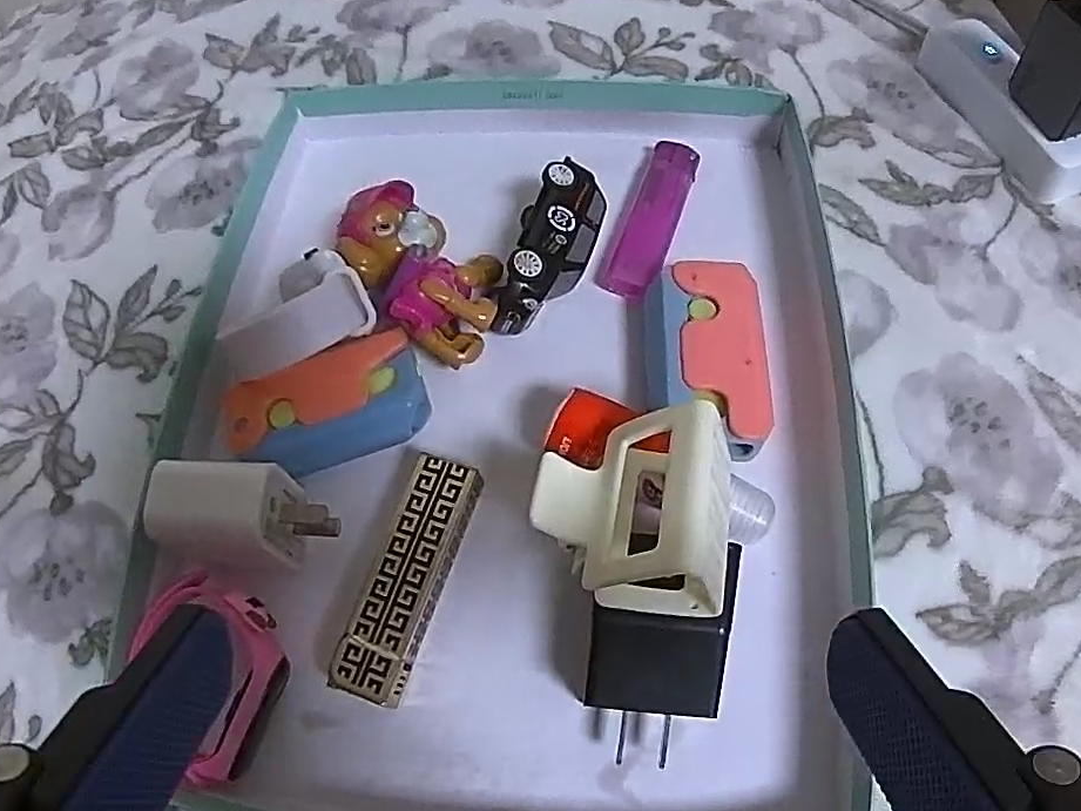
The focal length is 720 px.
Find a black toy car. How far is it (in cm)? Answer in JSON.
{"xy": [555, 242], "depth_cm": 24.7}
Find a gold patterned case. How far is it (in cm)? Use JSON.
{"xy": [409, 582], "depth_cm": 20.9}
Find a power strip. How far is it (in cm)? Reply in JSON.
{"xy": [1011, 107], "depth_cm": 27.9}
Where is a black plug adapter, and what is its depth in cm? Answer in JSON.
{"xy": [659, 659], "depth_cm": 18.3}
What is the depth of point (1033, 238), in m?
0.273
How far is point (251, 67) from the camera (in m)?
0.360
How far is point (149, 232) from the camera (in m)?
0.312
